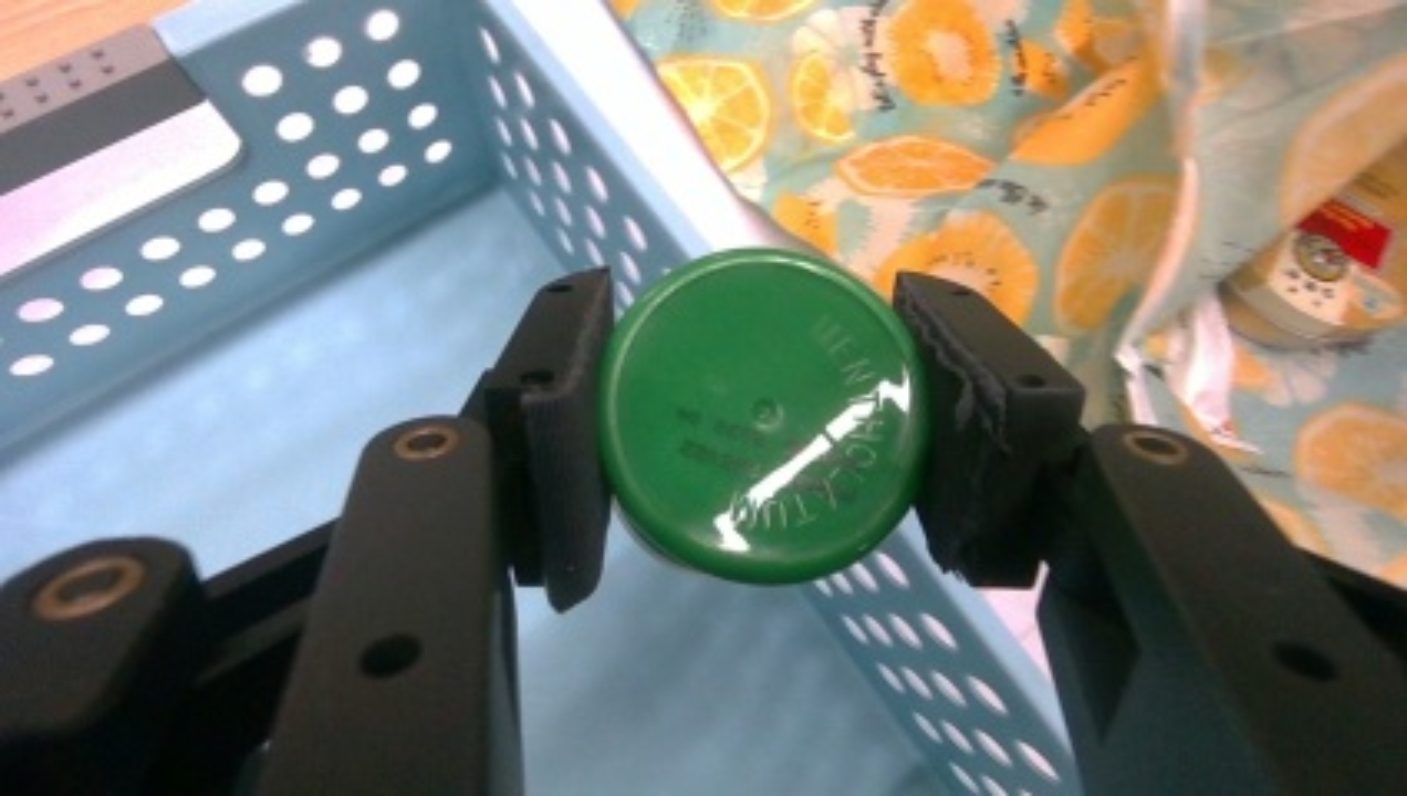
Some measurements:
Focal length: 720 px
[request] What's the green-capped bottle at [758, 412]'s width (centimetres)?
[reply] About 3.6 centimetres.
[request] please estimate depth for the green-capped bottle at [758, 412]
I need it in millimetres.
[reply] About 79 millimetres.
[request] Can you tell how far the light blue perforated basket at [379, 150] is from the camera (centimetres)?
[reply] About 19.9 centimetres.
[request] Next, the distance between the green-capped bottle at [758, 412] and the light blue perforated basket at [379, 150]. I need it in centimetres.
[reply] About 16.9 centimetres.
